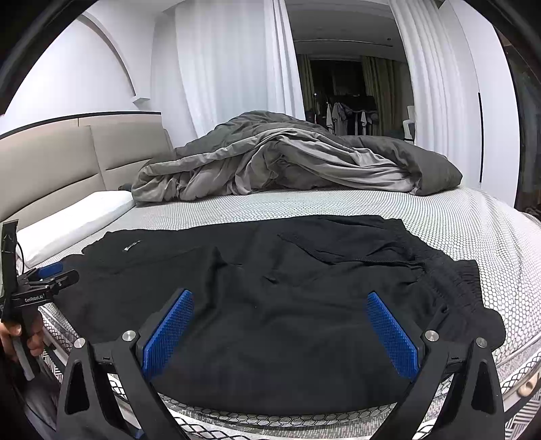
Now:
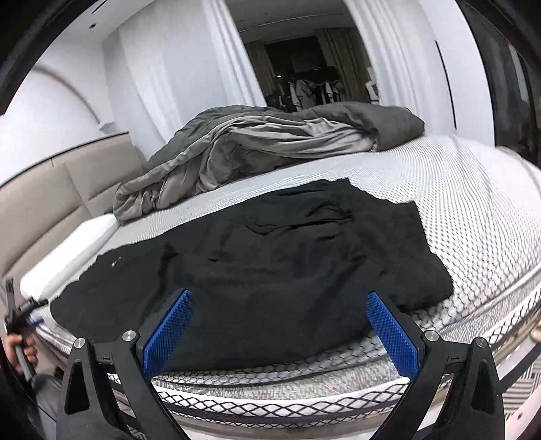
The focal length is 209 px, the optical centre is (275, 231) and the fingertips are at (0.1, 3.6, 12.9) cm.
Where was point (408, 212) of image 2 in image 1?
[469, 270]
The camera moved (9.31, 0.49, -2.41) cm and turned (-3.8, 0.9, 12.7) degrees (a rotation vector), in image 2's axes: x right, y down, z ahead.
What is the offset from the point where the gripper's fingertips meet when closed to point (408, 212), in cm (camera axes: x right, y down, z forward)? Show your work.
In image 1: (469, 270)
Lens distortion: too large to triangulate
Estimated depth ~ 19.8 cm
Right of the camera ~ 14.7 cm
Down from the camera ~ -2.1 cm
From the fingertips = (right, down, depth) - fingertips = (14.7, -2.1, 19.8) - (0.1, 3.6, 12.9) = (14.6, -5.7, 6.9) cm
Would closing now pinch that exact spot? no
